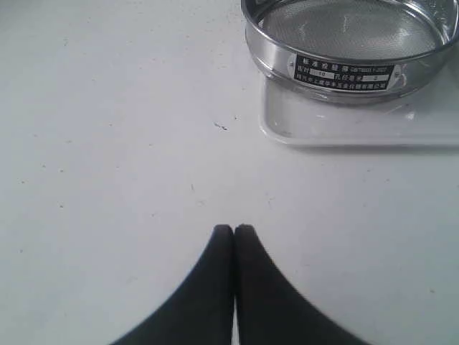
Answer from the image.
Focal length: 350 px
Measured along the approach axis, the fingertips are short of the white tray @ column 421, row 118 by 19.2 cm.
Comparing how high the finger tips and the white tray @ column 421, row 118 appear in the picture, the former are lower.
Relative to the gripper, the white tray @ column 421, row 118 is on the right.
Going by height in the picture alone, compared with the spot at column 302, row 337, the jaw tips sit higher.
